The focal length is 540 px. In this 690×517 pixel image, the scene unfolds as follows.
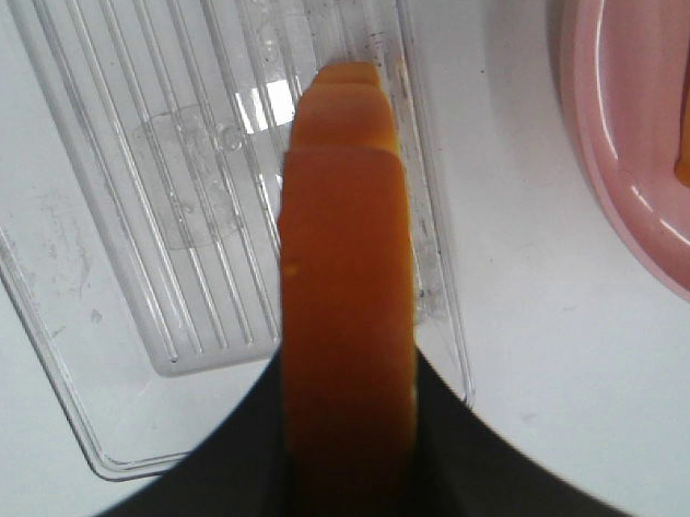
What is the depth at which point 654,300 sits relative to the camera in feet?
0.72

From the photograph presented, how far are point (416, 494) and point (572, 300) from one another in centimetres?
16.6

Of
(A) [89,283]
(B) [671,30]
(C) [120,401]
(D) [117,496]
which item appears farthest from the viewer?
(D) [117,496]

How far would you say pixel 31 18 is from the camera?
0.596 feet

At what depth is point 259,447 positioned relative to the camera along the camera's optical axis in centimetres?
7.7

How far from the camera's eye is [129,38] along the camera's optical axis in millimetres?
184

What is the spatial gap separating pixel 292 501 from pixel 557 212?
16.7cm

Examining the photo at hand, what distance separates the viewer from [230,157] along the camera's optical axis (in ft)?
0.65

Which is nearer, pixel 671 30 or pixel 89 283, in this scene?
pixel 671 30

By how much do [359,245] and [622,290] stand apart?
0.620 ft

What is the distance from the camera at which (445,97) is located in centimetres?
19.1

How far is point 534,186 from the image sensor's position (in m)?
0.20

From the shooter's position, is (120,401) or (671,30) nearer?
(671,30)

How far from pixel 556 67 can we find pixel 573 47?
1.7 centimetres

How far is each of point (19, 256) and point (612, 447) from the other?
265 millimetres

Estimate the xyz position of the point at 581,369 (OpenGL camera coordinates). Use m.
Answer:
(0.100, -0.047, -0.234)

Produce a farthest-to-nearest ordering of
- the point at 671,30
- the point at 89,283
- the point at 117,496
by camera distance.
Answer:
the point at 117,496
the point at 89,283
the point at 671,30

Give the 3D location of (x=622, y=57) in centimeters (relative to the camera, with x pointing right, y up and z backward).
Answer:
(9.3, 6.7, -17.9)

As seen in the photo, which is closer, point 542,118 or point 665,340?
point 542,118

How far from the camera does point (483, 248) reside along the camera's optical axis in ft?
0.70

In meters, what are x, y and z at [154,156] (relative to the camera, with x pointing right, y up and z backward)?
(-0.070, 0.038, -0.199)

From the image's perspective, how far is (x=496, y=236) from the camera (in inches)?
8.31

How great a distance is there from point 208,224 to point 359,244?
0.504 feet
